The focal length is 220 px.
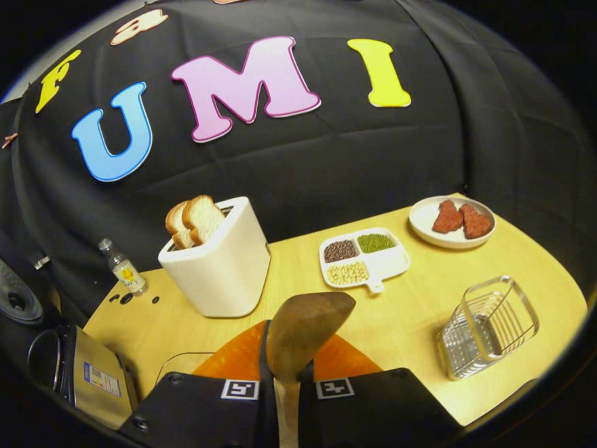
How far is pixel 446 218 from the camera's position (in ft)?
1.314

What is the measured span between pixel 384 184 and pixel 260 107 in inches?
17.35

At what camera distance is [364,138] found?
564 millimetres

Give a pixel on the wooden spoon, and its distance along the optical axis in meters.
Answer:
[304,330], 0.075 meters

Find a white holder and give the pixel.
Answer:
[218, 265]

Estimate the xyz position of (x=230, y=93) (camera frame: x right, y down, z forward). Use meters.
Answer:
(-0.168, -0.386, 0.450)

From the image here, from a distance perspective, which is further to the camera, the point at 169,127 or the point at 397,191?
the point at 397,191

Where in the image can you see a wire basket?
(486, 328)

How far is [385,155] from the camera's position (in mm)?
595

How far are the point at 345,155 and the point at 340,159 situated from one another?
0.021 metres

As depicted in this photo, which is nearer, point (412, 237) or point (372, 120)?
point (412, 237)

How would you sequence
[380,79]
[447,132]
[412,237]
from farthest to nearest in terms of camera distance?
1. [447,132]
2. [380,79]
3. [412,237]

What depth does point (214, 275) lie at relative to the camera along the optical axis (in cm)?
29.3

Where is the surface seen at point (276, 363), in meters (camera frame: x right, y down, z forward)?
(-0.009, 0.069, 0.077)

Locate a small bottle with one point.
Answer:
[121,265]

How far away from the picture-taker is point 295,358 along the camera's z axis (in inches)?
2.98

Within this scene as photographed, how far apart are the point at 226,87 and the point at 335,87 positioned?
0.971ft

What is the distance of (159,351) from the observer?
0.274 m

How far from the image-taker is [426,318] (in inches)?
9.18

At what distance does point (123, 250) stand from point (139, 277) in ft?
0.642

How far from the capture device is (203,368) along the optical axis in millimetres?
71

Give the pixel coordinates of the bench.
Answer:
(412, 317)

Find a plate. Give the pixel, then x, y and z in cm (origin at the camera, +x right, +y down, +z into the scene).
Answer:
(425,220), at (28.9, -0.9, 43.5)
